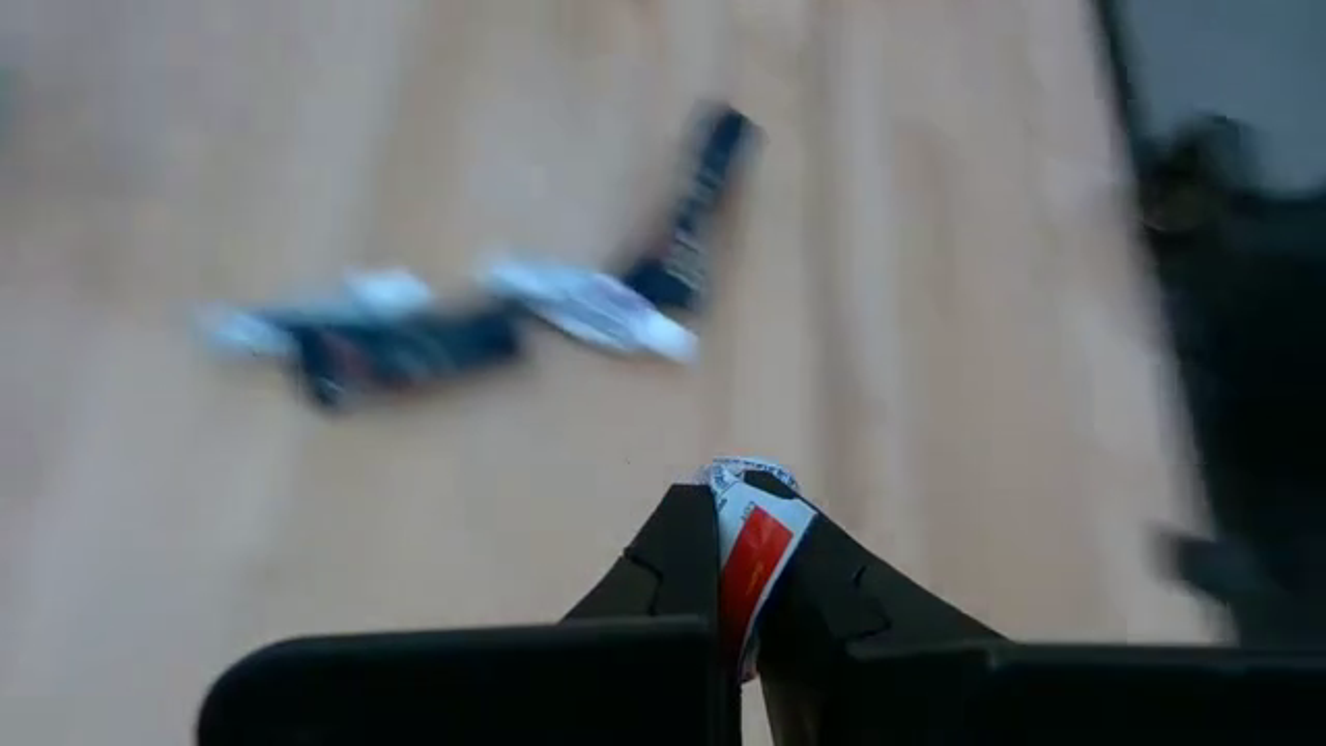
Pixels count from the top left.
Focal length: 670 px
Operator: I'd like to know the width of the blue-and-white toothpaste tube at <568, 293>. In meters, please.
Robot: 0.033 meters.
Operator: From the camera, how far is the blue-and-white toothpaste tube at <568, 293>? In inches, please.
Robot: 12.4 inches.
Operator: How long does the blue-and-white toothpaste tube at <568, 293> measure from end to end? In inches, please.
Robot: 4.1 inches.
